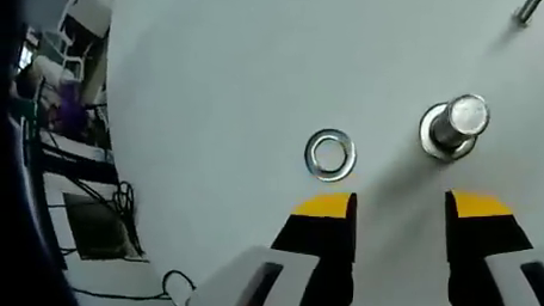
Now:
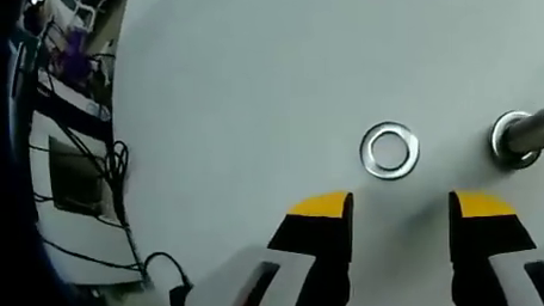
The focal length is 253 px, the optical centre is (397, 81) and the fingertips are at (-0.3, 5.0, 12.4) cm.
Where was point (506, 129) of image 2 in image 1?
[434, 123]
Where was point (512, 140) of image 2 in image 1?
[437, 134]
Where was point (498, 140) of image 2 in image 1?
[426, 136]
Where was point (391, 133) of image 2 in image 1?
[329, 139]
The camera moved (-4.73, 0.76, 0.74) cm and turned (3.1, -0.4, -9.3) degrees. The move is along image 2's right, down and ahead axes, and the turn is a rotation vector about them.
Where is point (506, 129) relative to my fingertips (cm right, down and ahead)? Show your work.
In image 1: (434, 123)
Lens distortion: too large to triangulate
Depth ~ 14.2 cm
Right of the camera ~ 6.6 cm
Down from the camera ~ 2.9 cm
Offset = (right, down, depth) - fingertips = (6.6, 2.9, 14.2) - (-0.3, 5.0, 12.4) = (6.9, -2.1, 1.8) cm
Between the fingers? no
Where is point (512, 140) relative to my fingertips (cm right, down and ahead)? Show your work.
In image 1: (437, 134)
Lens distortion: too large to triangulate
Depth ~ 13.1 cm
Right of the camera ~ 6.5 cm
Down from the camera ~ 3.4 cm
Offset = (right, down, depth) - fingertips = (6.5, 3.4, 13.1) - (-0.3, 5.0, 12.4) = (6.8, -1.6, 0.7) cm
Between the fingers? no
